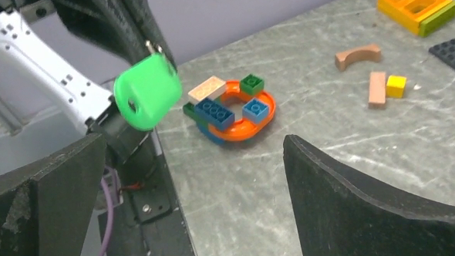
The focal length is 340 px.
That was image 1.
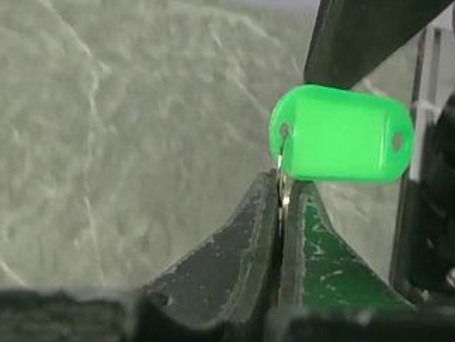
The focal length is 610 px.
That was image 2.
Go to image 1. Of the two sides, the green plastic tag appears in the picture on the left.
